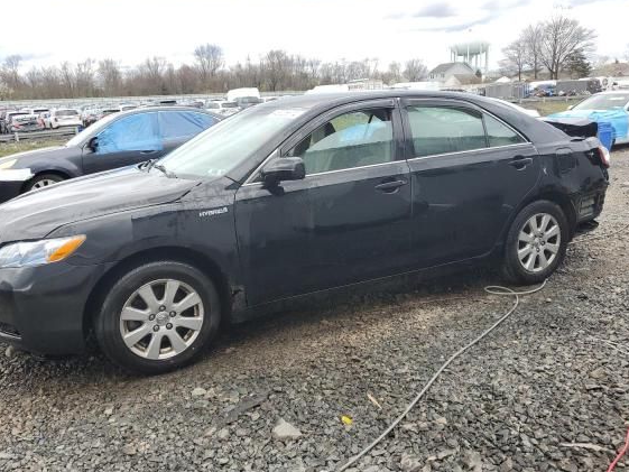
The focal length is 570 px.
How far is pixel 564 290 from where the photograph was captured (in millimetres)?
4689

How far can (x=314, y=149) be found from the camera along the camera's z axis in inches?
153

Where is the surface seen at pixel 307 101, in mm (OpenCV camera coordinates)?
(-50, -980, 4151)

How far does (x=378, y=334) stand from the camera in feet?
13.1

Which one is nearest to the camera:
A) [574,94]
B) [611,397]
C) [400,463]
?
[400,463]

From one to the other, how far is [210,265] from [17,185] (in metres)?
5.95

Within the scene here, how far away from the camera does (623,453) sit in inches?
105

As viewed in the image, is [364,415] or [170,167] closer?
[364,415]

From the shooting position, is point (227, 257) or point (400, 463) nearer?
point (400, 463)

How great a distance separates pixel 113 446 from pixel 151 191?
60.3 inches

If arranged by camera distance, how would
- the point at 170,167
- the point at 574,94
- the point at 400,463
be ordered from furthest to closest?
the point at 574,94, the point at 170,167, the point at 400,463

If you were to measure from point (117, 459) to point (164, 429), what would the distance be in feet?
0.94

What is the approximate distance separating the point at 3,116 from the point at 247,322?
126ft

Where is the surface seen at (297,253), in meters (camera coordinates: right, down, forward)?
(-0.11, 0.12, 3.74)

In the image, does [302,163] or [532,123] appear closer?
[302,163]

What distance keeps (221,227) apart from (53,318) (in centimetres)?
110

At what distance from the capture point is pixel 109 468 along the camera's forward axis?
2.67 metres

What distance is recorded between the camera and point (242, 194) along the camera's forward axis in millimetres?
3594

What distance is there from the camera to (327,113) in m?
3.98

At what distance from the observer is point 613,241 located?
610cm

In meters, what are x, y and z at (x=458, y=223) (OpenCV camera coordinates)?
(1.09, -0.09, 4.34)

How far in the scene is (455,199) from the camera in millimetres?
4293

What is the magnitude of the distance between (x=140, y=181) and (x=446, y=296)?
101 inches
